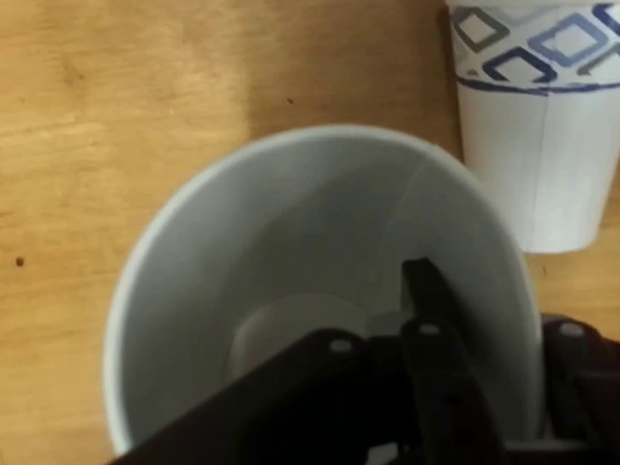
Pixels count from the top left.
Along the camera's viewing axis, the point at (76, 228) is 29.7 centimetres out.
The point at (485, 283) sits 14.3 centimetres from the camera.
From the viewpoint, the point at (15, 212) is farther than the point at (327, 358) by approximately 17.9 centimetres.
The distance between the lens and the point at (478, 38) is 21.3 centimetres.
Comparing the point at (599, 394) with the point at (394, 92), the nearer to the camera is the point at (599, 394).
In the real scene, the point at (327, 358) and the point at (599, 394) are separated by 4.6 centimetres, point to point.
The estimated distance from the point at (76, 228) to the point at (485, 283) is 21.4 centimetres.
